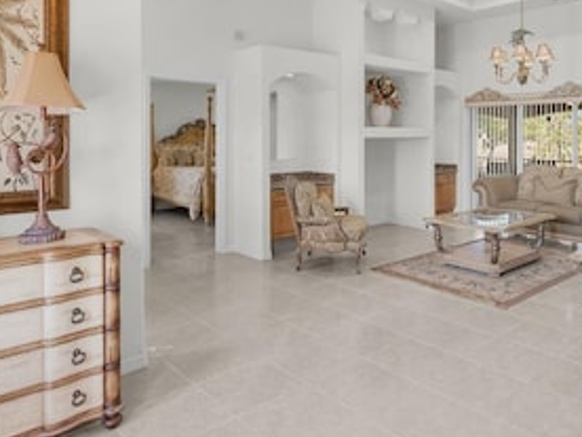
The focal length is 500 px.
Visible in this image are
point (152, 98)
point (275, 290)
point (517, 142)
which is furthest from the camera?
point (152, 98)

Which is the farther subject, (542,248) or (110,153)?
(542,248)

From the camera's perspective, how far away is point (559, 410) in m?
2.61

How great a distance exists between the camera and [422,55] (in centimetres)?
709

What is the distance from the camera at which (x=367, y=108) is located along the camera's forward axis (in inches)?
287

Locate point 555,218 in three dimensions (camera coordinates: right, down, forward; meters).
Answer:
(3.38, 0.00, 5.97)

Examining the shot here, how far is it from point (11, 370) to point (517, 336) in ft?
9.75

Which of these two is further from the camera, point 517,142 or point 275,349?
point 517,142

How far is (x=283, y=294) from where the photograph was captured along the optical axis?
4.81 m

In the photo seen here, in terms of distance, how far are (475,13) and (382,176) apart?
9.85 feet

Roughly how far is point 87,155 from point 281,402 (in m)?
1.77

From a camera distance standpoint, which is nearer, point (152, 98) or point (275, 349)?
point (275, 349)

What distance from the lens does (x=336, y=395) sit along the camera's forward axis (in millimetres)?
2954

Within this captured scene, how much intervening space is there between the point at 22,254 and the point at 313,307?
7.96 feet

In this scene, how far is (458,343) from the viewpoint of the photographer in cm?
350

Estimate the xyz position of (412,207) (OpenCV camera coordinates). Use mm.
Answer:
(1984, -204, 7835)

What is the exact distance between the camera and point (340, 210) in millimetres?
6178

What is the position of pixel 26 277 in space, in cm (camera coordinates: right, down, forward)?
(-113, 22, 255)

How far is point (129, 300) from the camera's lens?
11.1 ft

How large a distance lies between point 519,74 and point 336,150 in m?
2.64

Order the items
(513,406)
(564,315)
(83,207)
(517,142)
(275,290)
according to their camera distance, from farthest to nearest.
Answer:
(517,142) → (275,290) → (564,315) → (83,207) → (513,406)

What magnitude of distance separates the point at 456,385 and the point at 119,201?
2.26 metres

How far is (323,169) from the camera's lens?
7.02m
